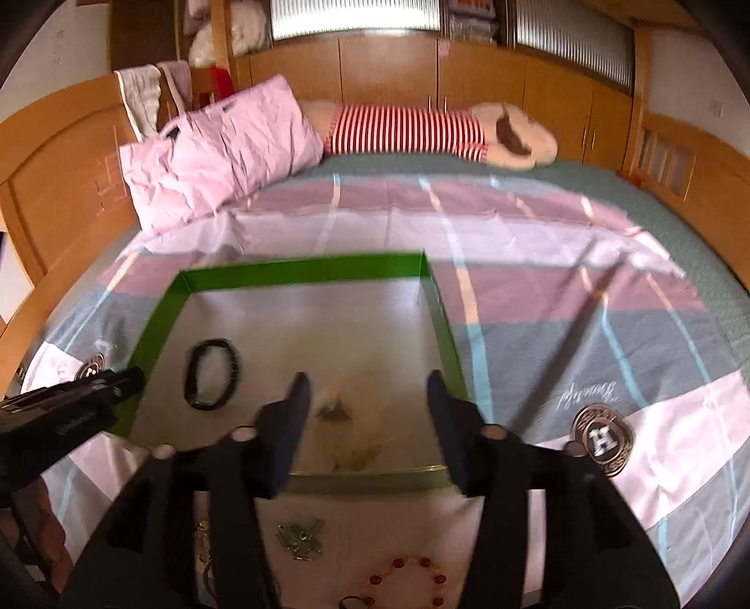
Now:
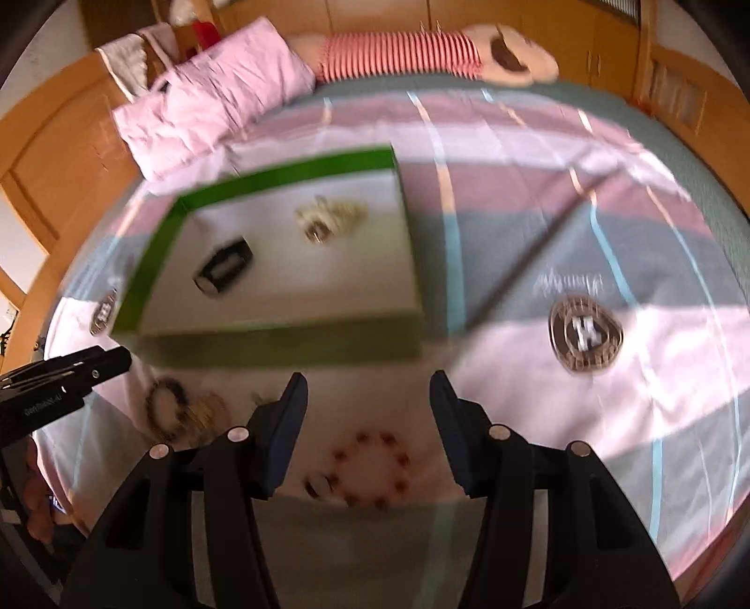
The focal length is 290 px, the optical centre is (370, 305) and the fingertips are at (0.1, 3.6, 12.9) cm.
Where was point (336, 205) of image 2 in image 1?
[359, 314]
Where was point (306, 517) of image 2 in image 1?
out of view
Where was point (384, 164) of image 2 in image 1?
[412, 272]
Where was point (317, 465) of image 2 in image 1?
[351, 589]
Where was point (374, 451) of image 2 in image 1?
[410, 573]
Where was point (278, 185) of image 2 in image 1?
[295, 282]
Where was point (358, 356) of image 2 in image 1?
[389, 488]
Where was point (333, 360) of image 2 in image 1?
[367, 492]
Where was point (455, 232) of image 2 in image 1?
[481, 347]
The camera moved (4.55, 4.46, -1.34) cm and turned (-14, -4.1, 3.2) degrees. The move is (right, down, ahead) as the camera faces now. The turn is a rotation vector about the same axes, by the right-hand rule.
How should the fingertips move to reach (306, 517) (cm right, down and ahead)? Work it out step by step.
Match in image 1: out of view, so can't triangulate
Depth by eye ≈ 16.3 cm
Right of the camera ≈ -4.6 cm
Down from the camera ≈ 15.2 cm
From the fingertips = (right, down, depth) - fingertips = (-4.6, 15.2, 16.3) - (0.1, 3.6, 12.9) = (-4.7, 11.6, 3.4) cm
Between the fingers? no
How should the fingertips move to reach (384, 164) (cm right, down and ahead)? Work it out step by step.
Match in image 1: (412, 272)
Lens distortion: small
Corrected for the turn = (412, 272) rotated by (14, 4.1, -3.2) degrees = (433, 192)
Disparity in x = 433 - 384 = 49 px
Pixels from centre = 433 - 370 = 63 px
Depth = (focal length * move right - pixels from centre * move ahead) / disparity = (290 * 4.55 - 63 * (-1.34)) / 49 = (1319.5 - (-84.42)) / 49 = 1403.92 / 49 = 28.7 cm
Right of the camera ≈ 1.5 cm
Down from the camera ≈ -15.4 cm
From the fingertips = (right, down, depth) - fingertips = (1.5, -15.4, 28.7) - (0.1, 3.6, 12.9) = (1.4, -19.0, 15.8) cm
Between the fingers? no
